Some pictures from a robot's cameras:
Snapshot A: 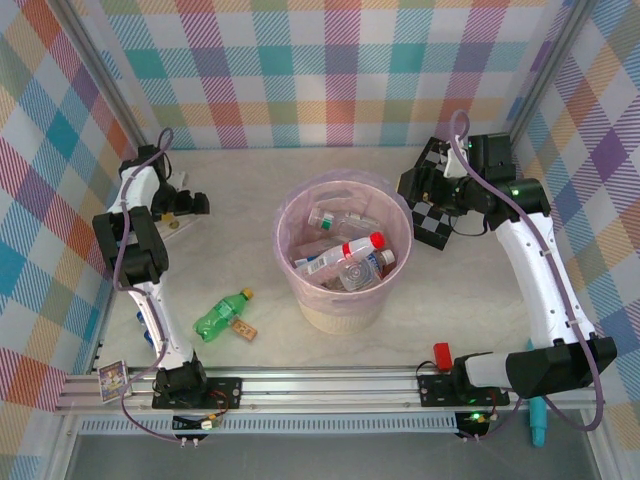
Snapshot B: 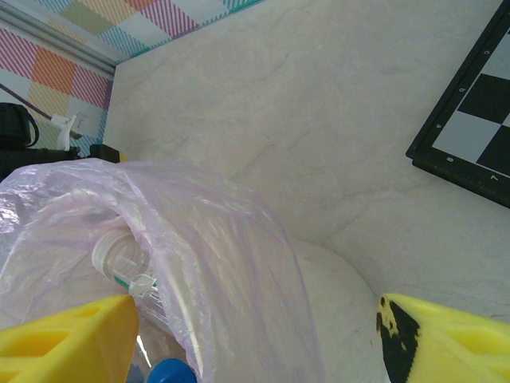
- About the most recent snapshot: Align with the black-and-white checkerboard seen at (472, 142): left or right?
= right
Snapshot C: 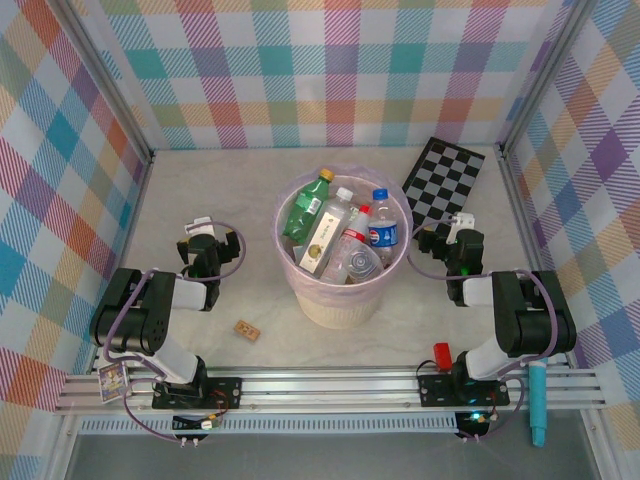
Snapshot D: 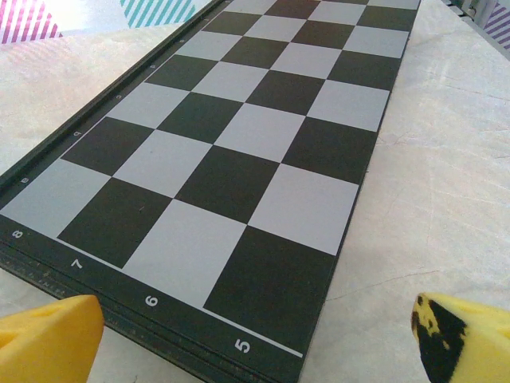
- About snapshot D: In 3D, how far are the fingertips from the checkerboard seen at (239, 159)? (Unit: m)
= 0.089
